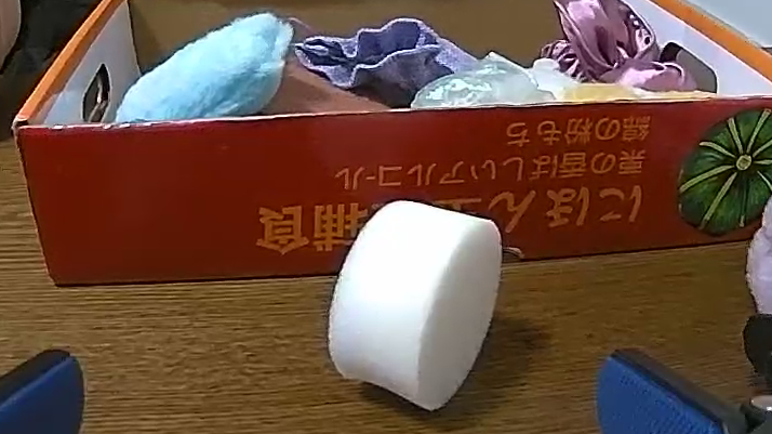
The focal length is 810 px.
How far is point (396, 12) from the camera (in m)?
0.512
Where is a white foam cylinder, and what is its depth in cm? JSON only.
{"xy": [417, 302], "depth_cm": 22.4}
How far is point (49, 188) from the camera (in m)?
0.296
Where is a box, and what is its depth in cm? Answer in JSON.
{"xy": [240, 182], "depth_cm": 29.9}
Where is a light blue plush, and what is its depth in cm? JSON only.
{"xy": [205, 79], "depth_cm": 31.7}
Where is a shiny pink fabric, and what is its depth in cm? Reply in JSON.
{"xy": [595, 29], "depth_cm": 42.6}
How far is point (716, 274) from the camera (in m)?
0.315
